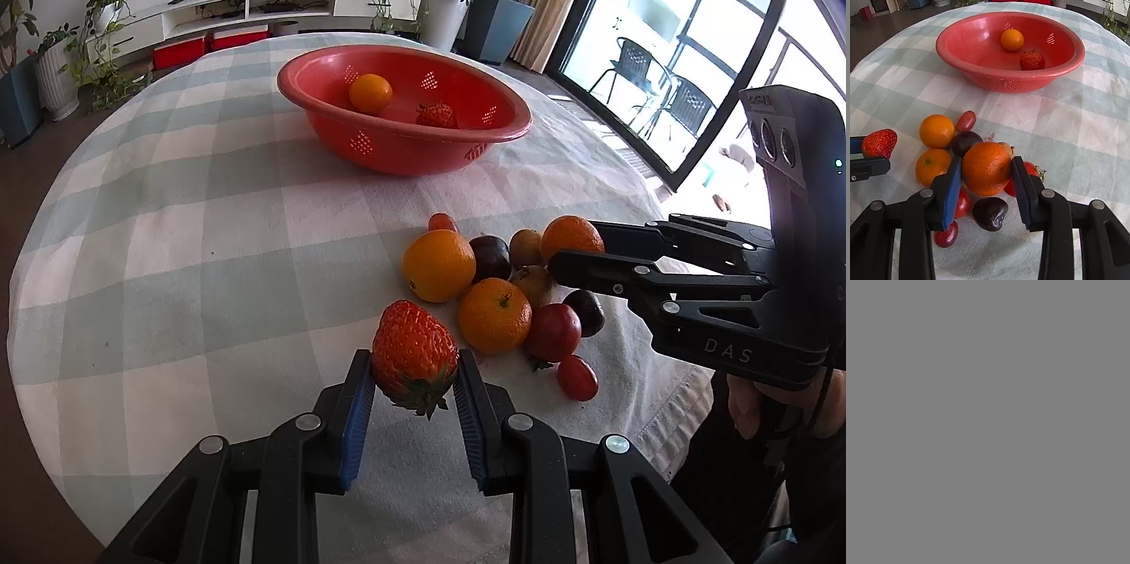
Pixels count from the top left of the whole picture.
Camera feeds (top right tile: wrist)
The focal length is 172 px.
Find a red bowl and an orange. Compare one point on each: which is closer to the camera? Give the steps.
Red bowl: at (974, 55), depth ≈ 26.1 cm
Orange: at (986, 169), depth ≈ 10.9 cm
Comparison: 10.9 < 26.1
Closer: orange
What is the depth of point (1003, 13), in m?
0.262
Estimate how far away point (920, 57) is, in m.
0.288
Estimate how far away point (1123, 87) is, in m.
0.212
